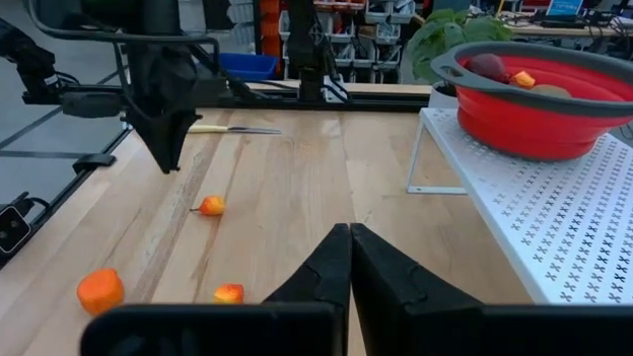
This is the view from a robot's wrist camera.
The surface at column 98, row 53 lies at roughly 352.6 centimetres from the camera.
Seen from the camera, the surface at column 440, row 50 lies at a depth of 56.9 centimetres.
The surface at column 503, row 112 and the surface at column 133, row 160 differ in depth, and the closer of them is the surface at column 503, row 112.
The surface at column 374, row 259 has a depth from the camera of 7.7 centimetres.
